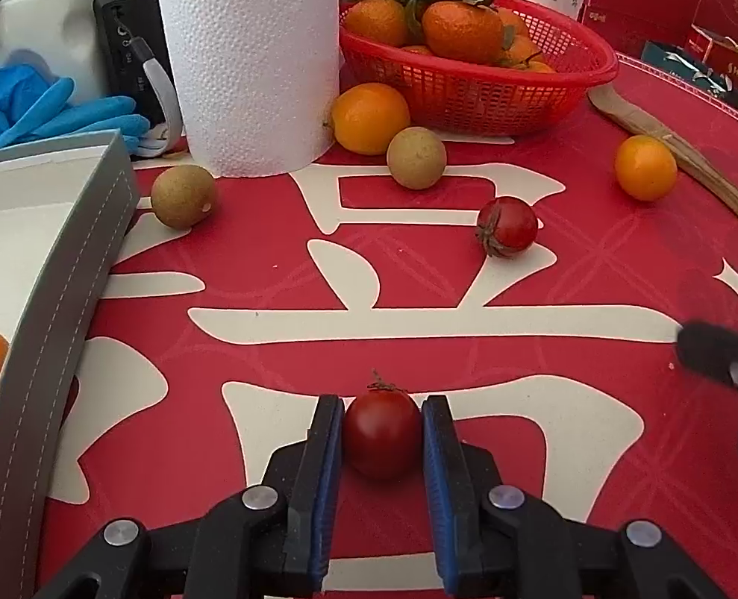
Report the depth value at the red tablecloth at pixel column 540, row 458.
[A] 123mm [B] 62mm
[A]
What's the as-the-crow-flies distance from the small red tomato at pixel column 381, row 435 to the grey-walled box at pixel column 48, row 353?
[A] 61mm [B] 101mm
[B]
Farther one, the spot at pixel column 617, row 365 or the small red tomato at pixel column 381, row 435?
[A] the spot at pixel column 617, row 365 [B] the small red tomato at pixel column 381, row 435
[A]
When you look at this photo, can you tell me which of the two, the spot at pixel column 99, row 236 or the grey-walled box at pixel column 48, row 353, is positioned farther away from the camera that took it?
[A] the grey-walled box at pixel column 48, row 353 [B] the spot at pixel column 99, row 236
[B]
Can you estimate how far the red tablecloth at pixel column 540, row 458 is from the spot at pixel column 117, row 26?
[A] 169mm [B] 264mm
[B]
Taking 200mm as the threshold, is the spot at pixel column 637, row 500 beyond it from the camera?
[A] Yes [B] No
[B]
Which is farther out, the spot at pixel column 280, row 324 or the spot at pixel column 397, row 453?
[A] the spot at pixel column 397, row 453 [B] the spot at pixel column 280, row 324
[B]
Please report the distance between the lens and the spot at pixel column 78, row 353.
[A] 133mm [B] 241mm
[A]
